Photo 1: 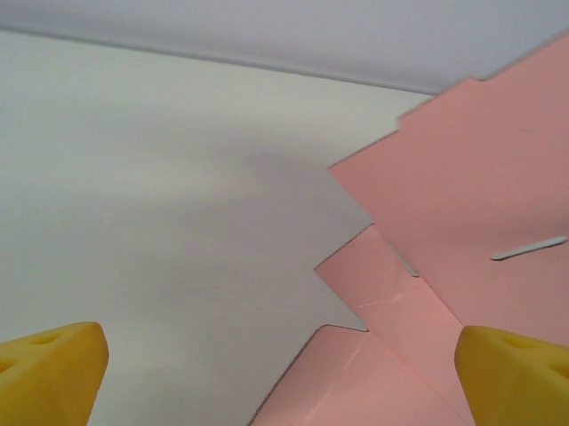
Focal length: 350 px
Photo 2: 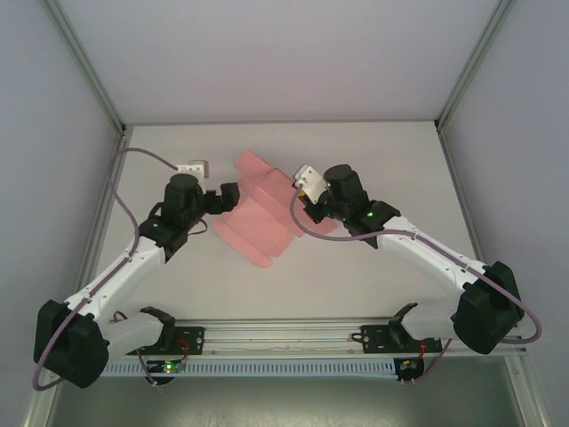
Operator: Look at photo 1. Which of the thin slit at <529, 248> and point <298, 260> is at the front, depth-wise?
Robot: The thin slit at <529, 248>.
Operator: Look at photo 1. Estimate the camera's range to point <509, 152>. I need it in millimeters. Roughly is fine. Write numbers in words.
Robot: One hundred thirty-five millimetres.
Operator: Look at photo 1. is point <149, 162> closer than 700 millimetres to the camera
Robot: Yes.
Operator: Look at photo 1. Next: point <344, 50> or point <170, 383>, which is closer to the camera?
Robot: Point <170, 383>.
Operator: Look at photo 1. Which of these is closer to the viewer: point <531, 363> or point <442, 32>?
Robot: Point <531, 363>.
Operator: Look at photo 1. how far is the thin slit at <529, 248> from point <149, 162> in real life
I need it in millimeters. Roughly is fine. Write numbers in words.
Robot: Three hundred twenty-two millimetres.
